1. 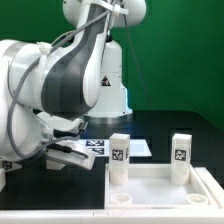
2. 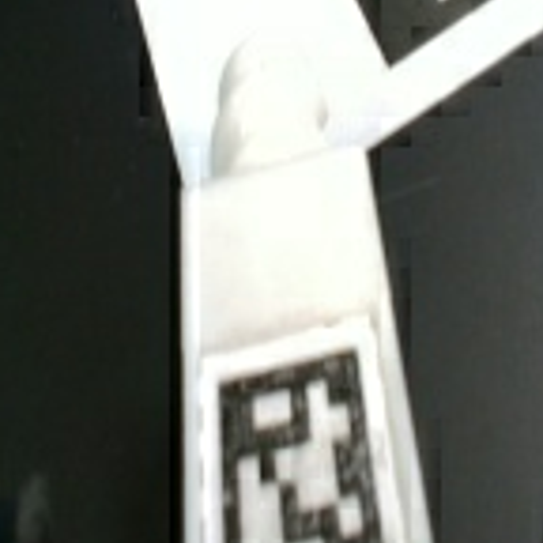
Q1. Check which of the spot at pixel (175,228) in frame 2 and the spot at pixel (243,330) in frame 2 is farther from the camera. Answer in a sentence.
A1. I'd go with the spot at pixel (175,228) in frame 2.

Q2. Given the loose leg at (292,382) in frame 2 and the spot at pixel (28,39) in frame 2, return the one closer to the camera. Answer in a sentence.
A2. It looks like the loose leg at (292,382) in frame 2 is nearer.

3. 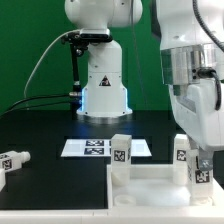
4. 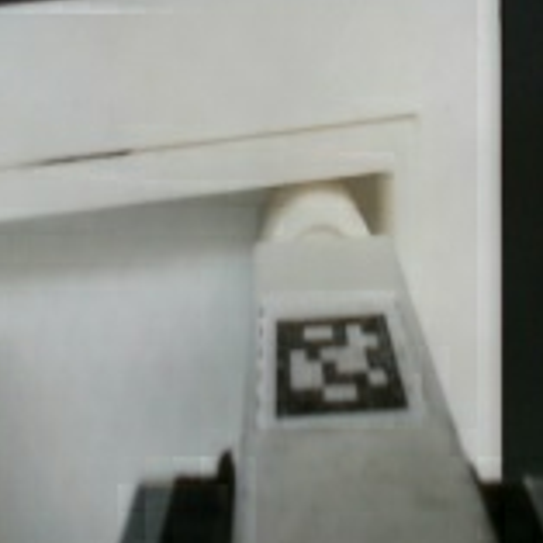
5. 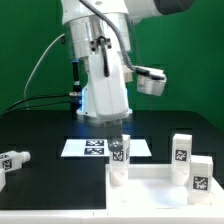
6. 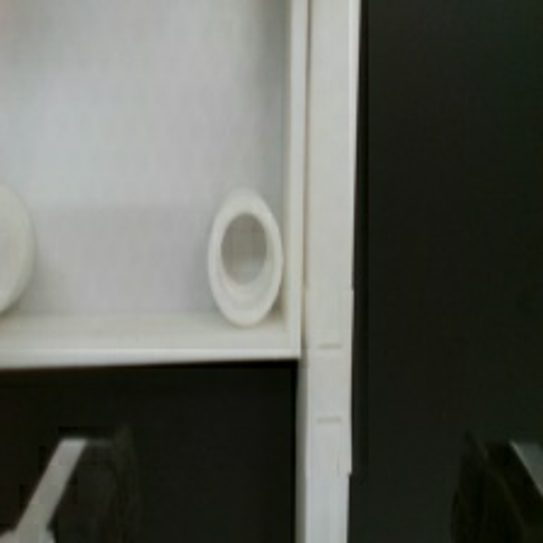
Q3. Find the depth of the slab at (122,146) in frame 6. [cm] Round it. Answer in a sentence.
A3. The camera is 18 centimeters from the slab at (122,146) in frame 6.

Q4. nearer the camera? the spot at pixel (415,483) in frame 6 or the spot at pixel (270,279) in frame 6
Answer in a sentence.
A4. The spot at pixel (270,279) in frame 6 is closer.

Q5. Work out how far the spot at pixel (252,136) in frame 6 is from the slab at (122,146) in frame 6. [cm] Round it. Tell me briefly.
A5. Roughly 6 centimeters in a straight line.

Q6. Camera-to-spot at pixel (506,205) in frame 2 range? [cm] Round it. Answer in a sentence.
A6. It's about 13 centimeters away.

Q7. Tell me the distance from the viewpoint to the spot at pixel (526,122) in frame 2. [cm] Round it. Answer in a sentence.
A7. It's about 13 centimeters away.

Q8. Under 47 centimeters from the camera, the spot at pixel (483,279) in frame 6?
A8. Yes.

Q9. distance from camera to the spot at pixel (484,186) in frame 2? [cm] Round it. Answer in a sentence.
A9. I'd say 13 centimeters.

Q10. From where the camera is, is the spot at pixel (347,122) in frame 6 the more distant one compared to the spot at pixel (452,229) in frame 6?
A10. No.

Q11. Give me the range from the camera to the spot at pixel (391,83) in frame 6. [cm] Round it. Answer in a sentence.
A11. The camera is 19 centimeters from the spot at pixel (391,83) in frame 6.

